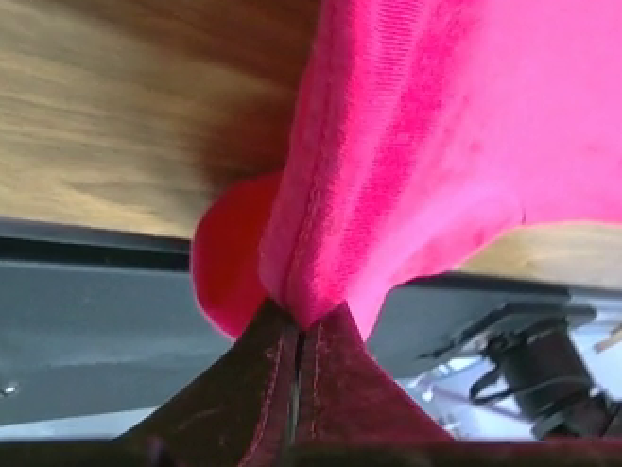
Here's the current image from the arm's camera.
How far into the scene is the spot at 190,159, counting from the camera? Tell me briefly.
Answer:
0.193 m from the camera.
How far into the scene is the spot at 354,388, counting from the camera? Tell me briefly.
Answer:
0.093 m from the camera.
How far into the scene is the spot at 50,233, counting from the camera? Tell me briefly.
Answer:
0.209 m from the camera.
How far into the scene is the spot at 57,433, counting from the camera? Tell me briefly.
Answer:
0.329 m from the camera.
How far into the scene is the spot at 174,312, counting from the camera? Tell me briefly.
Answer:
0.276 m from the camera.
How far into the scene is the spot at 545,4, counting from the camera? Tell me briefly.
Answer:
0.181 m from the camera.
So how far away from us is the spot at 17,10 in this picture? Tell me briefly.
Answer:
Approximately 0.130 m.
